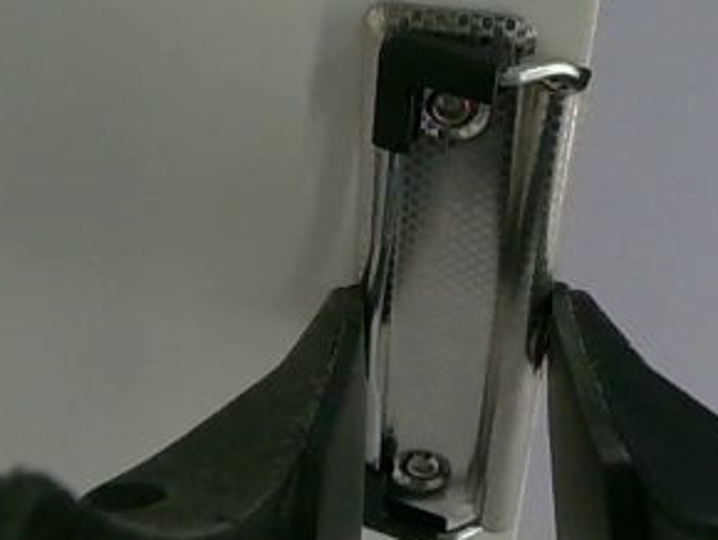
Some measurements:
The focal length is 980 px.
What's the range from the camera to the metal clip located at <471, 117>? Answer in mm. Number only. 137
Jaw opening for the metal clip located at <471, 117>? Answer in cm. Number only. 2.8
